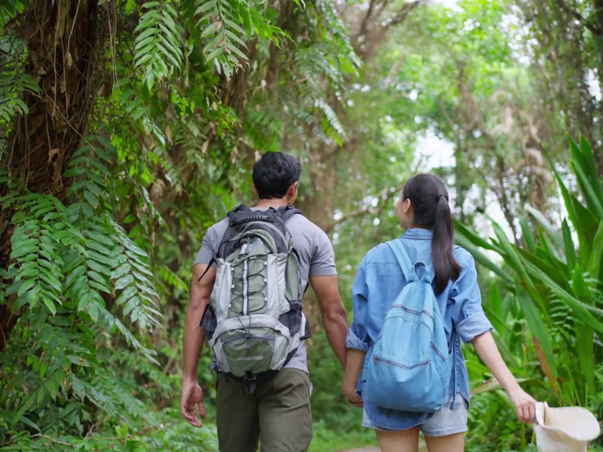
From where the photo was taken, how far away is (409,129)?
67.8ft

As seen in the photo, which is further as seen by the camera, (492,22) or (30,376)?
(492,22)

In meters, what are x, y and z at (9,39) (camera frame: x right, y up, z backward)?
(-1.37, 0.88, -3.66)

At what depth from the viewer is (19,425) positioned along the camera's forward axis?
4140 millimetres

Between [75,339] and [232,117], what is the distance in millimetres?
1540

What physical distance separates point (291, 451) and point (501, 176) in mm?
14905

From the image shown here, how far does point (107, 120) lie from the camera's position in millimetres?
3949

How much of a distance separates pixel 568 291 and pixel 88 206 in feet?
9.37

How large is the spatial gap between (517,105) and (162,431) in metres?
14.0

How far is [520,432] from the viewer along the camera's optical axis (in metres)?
5.23

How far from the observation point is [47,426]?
407 centimetres

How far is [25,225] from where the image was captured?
318cm

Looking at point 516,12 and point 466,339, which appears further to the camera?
point 516,12

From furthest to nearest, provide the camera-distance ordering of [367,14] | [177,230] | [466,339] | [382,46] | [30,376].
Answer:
[382,46], [367,14], [177,230], [30,376], [466,339]

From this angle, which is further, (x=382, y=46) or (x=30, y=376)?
(x=382, y=46)

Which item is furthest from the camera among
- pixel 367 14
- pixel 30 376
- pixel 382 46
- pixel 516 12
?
pixel 382 46

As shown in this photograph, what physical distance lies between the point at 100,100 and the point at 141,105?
1.43 ft

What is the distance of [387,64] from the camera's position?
17.8 m

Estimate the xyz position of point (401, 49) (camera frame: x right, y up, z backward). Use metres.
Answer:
(2.39, 4.21, -18.14)

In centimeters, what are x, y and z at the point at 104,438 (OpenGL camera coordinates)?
(-111, -120, -435)

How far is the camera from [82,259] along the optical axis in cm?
322

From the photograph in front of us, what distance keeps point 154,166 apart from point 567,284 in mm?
2679

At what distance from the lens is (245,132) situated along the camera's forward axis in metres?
5.94
